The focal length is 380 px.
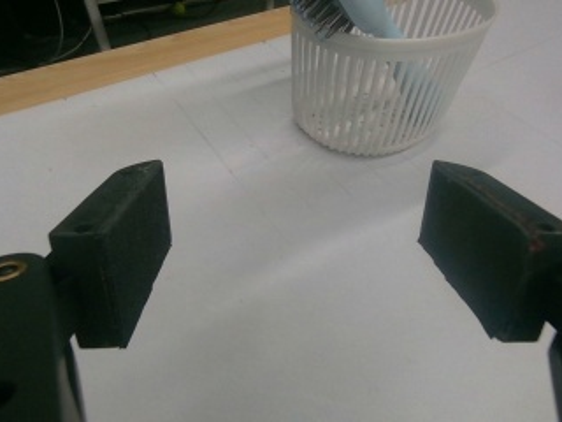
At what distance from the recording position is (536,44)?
42.0cm

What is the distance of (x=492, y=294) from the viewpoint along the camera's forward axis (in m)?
0.084

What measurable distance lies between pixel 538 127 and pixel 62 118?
396mm

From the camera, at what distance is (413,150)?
29.7 cm

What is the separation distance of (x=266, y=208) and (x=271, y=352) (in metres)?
0.095

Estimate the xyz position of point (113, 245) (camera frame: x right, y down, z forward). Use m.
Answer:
(-0.033, 0.007, 0.075)

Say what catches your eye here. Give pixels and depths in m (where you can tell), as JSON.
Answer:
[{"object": "basket", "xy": [387, 74], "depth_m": 0.229}, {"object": "brush", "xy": [362, 16]}]

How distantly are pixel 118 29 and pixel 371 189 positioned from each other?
1871mm

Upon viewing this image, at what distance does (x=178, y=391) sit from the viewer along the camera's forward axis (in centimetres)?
17.9

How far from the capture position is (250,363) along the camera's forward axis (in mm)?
189

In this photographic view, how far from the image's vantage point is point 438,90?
0.841ft

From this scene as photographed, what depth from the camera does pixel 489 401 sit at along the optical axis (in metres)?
0.183

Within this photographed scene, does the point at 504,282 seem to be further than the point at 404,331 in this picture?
No

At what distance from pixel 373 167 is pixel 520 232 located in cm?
21.0

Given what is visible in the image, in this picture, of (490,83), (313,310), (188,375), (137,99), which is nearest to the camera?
(188,375)

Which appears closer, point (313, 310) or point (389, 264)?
point (313, 310)

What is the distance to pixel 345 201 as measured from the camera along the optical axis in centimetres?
26.0

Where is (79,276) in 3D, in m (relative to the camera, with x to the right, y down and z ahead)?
(-0.039, 0.013, 0.074)
